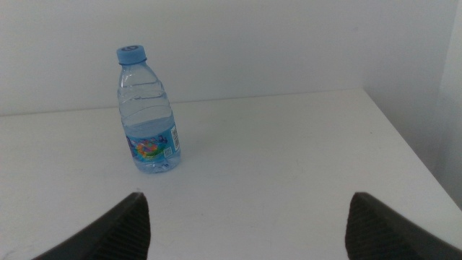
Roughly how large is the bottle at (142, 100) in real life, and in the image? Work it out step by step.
Physical size ~ 16.8 cm
Opposite edges: (129, 46), (160, 172)
Size in pixels = sqrt((160 - 129)**2 + (172 - 46)**2) = 130 px
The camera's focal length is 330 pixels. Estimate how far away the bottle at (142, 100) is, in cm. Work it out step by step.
Depth = focal length * physical size / size in pixels = 330 * 16.8 / 130 = 42.6 cm
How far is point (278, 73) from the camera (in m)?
0.630
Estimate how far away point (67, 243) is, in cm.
8.1
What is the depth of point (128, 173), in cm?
45.5
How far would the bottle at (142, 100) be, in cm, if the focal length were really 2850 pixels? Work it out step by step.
Depth = focal length * physical size / size in pixels = 2850 * 16.8 / 130 = 368.3 cm
